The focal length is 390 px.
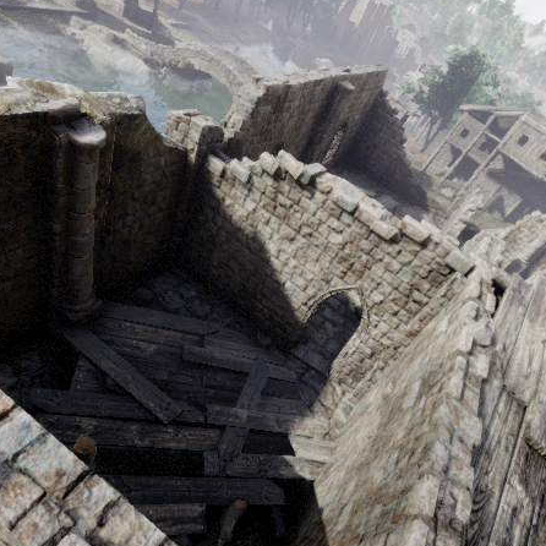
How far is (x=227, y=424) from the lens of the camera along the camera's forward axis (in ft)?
36.8

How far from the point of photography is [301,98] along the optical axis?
1703cm

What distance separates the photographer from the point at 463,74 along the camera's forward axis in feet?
153

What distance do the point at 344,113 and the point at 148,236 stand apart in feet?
50.0

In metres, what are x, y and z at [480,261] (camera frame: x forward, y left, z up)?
(10.13, -5.62, 0.31)

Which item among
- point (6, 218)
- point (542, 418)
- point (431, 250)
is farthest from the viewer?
point (431, 250)

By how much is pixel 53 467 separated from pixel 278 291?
1028cm

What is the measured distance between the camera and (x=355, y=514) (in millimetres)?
6518

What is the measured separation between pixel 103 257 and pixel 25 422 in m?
8.79

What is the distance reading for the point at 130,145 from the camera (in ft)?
34.4

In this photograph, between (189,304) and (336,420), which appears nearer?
(336,420)

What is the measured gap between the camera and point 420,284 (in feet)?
35.9

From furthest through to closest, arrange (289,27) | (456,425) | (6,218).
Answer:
(289,27), (6,218), (456,425)

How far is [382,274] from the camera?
1147 cm

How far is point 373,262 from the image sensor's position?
37.5 ft

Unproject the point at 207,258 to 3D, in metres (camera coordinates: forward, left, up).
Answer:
(14.90, 2.36, 0.48)

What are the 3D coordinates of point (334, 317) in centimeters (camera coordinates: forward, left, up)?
(1722, -281, -202)

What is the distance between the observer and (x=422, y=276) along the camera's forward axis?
10788 mm

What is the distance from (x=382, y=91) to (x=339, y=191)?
20033mm

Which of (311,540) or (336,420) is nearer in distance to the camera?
(311,540)

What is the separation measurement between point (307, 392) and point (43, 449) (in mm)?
10733

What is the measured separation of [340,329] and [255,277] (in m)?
5.05

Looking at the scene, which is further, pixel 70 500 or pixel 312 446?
pixel 312 446
